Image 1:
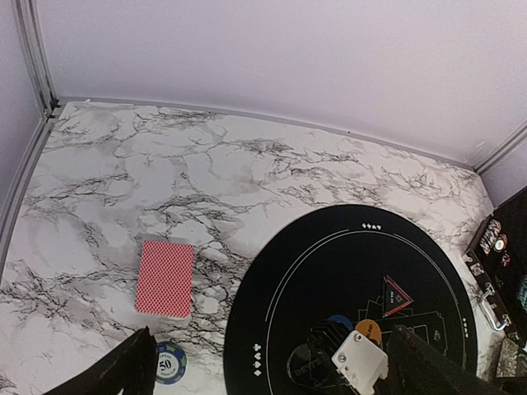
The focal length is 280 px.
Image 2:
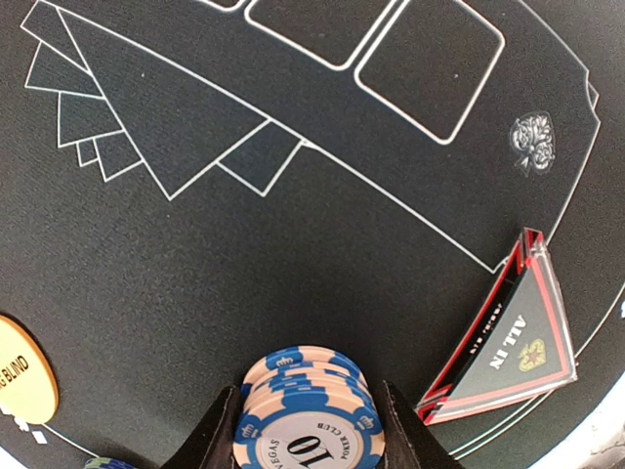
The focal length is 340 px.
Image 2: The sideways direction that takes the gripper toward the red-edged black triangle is right.
